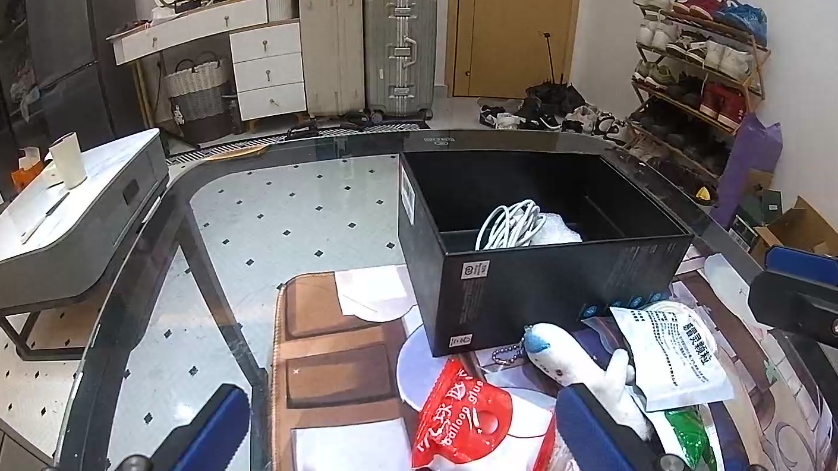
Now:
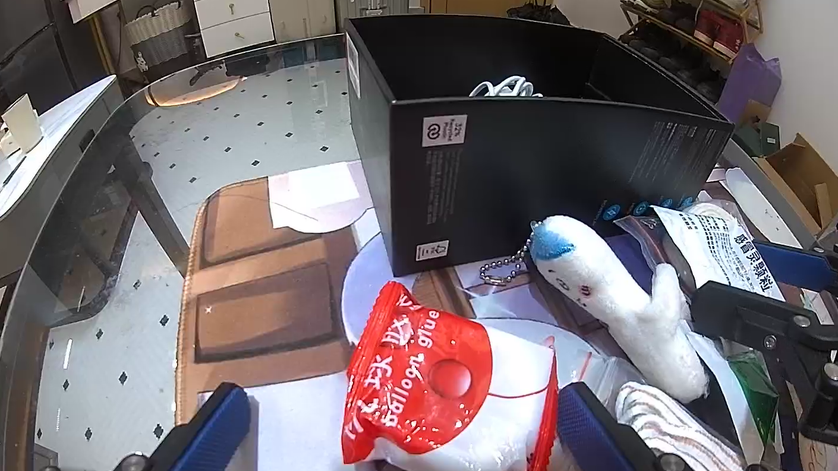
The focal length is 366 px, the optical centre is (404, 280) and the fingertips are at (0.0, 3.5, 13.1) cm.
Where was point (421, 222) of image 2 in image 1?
[455, 322]
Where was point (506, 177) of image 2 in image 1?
[512, 294]
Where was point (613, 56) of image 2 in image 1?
[605, 177]
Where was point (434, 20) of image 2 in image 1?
[466, 155]
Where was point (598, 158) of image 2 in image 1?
[577, 278]
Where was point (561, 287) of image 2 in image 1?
[544, 370]
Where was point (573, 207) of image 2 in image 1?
[560, 310]
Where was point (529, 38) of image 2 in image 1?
[539, 166]
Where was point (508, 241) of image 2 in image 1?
[512, 334]
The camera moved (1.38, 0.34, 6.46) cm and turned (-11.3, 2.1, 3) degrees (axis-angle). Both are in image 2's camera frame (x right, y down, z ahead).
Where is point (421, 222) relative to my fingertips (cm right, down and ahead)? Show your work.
In image 1: (455, 322)
Lens distortion: too large to triangulate
Depth ≈ 12.2 cm
Right of the camera = (x - centre x) * depth / focal length = (421 - 404) * 12.2 / 366 = 0.6 cm
Down from the camera = (y - centre y) * depth / focal length = (222 - 280) * 12.2 / 366 = -1.9 cm
Offset = (right, down, depth) - fingertips = (0.6, -1.9, 12.2) - (0.0, 3.5, 13.1) = (0.6, -5.4, -0.9) cm
Between the fingers? no
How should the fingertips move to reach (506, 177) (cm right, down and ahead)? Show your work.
In image 1: (512, 294)
Lens distortion: too large to triangulate
Depth ≈ 11.4 cm
Right of the camera ≈ 3.4 cm
Down from the camera ≈ -3.4 cm
Offset = (right, down, depth) - fingertips = (3.4, -3.4, 11.4) - (0.0, 3.5, 13.1) = (3.4, -6.9, -1.7) cm
Between the fingers? no
